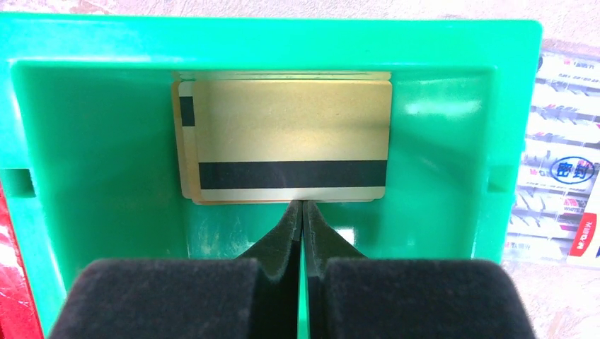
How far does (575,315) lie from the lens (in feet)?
0.588

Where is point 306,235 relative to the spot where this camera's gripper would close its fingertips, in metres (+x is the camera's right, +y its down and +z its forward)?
(0.002, 0.005, -0.049)

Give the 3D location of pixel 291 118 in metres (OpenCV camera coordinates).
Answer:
(-0.006, -0.025, 0.135)

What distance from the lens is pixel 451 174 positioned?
95 mm

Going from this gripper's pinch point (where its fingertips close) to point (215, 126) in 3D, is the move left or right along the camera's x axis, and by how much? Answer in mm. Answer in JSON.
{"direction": "left", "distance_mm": 38}

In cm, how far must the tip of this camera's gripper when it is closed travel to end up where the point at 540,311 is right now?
15.6

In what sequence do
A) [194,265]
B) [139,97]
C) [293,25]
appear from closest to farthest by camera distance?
[194,265]
[293,25]
[139,97]

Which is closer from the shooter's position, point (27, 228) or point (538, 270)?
point (27, 228)

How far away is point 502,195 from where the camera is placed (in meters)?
0.082

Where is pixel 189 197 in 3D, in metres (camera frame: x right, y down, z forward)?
(-0.054, 0.011, 0.143)

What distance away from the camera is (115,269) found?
0.034 meters

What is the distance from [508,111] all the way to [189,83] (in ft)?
0.379

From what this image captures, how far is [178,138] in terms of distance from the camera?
13.6 centimetres

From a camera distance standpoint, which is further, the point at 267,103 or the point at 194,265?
the point at 267,103

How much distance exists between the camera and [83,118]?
0.278 feet

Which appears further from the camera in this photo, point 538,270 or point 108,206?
point 538,270

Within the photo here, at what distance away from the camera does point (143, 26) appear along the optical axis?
0.066 meters

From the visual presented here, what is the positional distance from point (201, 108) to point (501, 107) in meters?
0.110

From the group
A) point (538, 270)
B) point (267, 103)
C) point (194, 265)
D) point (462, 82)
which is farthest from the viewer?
point (538, 270)

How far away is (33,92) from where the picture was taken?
70 mm

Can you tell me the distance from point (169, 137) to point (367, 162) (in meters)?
0.088

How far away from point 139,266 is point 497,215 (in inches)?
3.44

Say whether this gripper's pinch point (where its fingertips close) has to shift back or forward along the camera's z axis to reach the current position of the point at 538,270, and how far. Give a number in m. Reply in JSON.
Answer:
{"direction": "forward", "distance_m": 0.021}

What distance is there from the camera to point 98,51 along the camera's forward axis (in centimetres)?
6.7

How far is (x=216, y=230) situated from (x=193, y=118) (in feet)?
0.190

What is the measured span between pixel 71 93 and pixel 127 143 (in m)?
0.026

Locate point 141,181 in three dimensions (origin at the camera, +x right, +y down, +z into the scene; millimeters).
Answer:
(-61, 3, 114)
